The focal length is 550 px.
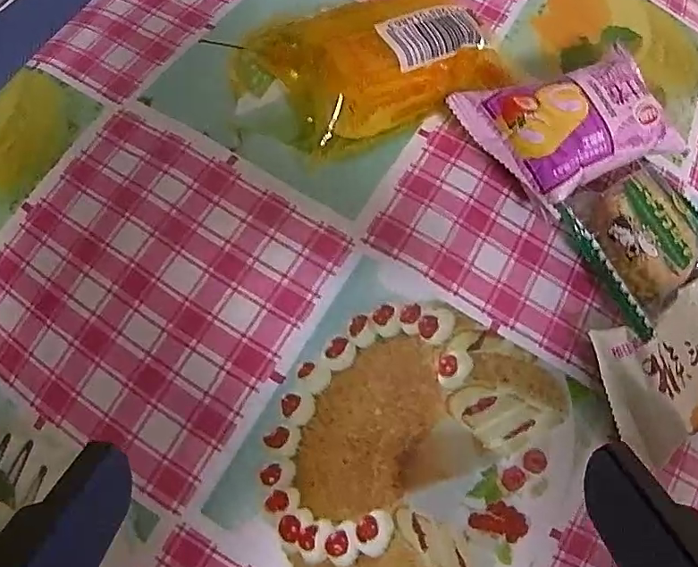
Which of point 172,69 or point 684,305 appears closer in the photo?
point 684,305

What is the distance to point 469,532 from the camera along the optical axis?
0.17 m

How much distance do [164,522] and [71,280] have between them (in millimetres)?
94

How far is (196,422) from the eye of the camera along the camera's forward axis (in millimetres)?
177

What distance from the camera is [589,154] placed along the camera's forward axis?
194 millimetres

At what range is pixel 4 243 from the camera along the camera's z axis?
7.47 inches

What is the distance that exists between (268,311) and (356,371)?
3.7cm

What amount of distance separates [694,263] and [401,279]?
122mm

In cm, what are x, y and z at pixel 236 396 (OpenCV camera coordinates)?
(-3.8, 3.8, 18.1)

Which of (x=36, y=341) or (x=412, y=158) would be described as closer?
(x=36, y=341)

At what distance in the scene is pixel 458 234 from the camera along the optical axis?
0.21 meters

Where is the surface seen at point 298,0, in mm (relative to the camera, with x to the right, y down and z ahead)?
(-25, -142, 248)

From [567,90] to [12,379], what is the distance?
24.0cm

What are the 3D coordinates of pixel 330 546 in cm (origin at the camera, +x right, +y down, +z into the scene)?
(-0.6, 8.7, 16.7)

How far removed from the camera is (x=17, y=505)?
158 millimetres

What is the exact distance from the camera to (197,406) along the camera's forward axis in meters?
0.18

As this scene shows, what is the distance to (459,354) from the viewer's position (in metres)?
0.19

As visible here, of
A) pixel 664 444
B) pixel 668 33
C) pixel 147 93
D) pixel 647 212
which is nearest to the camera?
pixel 664 444

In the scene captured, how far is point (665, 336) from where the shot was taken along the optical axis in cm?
18.5

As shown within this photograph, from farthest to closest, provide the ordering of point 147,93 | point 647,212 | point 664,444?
point 147,93 → point 647,212 → point 664,444

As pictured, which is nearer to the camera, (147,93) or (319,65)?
(319,65)

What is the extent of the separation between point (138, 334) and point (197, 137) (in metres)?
0.08

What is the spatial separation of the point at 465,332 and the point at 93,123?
0.579ft
